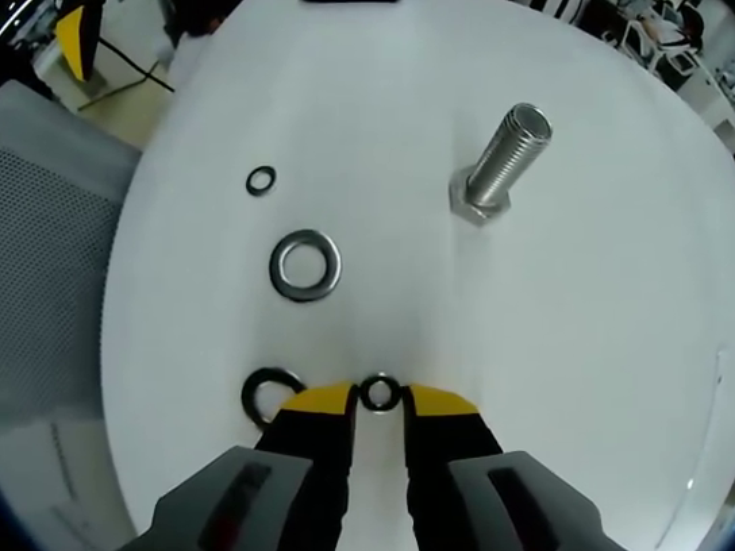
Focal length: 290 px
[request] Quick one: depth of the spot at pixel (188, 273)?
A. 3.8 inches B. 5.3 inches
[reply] B. 5.3 inches
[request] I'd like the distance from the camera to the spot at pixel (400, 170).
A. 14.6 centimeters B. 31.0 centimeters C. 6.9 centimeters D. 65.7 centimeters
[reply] A. 14.6 centimeters
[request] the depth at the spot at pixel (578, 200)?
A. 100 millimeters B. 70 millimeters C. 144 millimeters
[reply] C. 144 millimeters
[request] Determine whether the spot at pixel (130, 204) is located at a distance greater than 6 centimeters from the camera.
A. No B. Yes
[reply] B. Yes
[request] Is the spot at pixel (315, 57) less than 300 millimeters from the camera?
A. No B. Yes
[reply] B. Yes
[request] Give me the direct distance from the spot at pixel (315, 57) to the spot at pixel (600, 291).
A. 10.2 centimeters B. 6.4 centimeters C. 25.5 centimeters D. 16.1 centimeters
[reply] C. 25.5 centimeters
